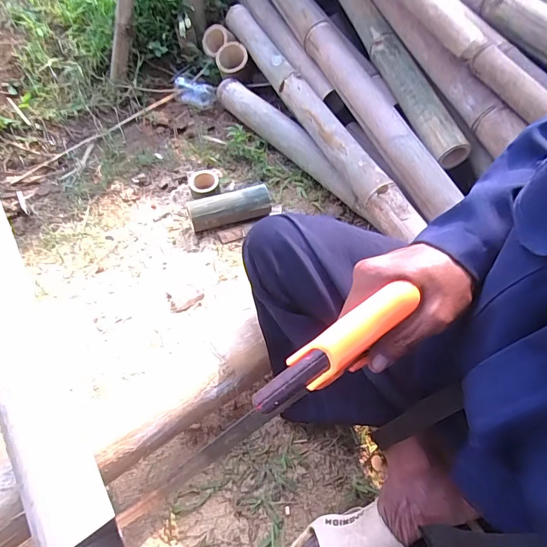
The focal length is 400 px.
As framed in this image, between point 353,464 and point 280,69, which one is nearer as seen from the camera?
point 353,464

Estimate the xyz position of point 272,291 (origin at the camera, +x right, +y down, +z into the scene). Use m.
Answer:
(-0.001, 0.023, 0.506)

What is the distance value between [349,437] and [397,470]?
0.12m

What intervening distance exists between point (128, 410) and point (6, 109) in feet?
2.63

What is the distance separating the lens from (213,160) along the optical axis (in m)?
0.93

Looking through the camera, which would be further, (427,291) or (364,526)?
(364,526)

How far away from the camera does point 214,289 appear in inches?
28.88

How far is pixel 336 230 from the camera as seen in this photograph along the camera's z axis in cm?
49.6

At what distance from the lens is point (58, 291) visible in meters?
0.73

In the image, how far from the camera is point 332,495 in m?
0.57

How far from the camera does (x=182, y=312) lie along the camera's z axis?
0.71 meters

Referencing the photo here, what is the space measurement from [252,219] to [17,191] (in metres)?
0.51

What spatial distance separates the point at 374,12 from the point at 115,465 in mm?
972

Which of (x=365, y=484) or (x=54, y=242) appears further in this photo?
(x=54, y=242)

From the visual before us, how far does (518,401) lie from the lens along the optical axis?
25.2 cm

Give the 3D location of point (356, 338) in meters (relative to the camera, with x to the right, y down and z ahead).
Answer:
(0.061, 0.048, 0.292)

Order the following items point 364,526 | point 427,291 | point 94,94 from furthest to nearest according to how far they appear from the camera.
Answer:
point 94,94 → point 364,526 → point 427,291

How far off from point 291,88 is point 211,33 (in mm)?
303

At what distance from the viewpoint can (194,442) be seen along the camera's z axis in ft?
1.94

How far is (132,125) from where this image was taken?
0.99m

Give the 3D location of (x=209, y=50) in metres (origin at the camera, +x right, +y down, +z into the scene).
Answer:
(-0.164, -0.573, 1.035)

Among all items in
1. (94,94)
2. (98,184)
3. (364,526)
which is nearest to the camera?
(364,526)

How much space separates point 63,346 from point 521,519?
2.139ft
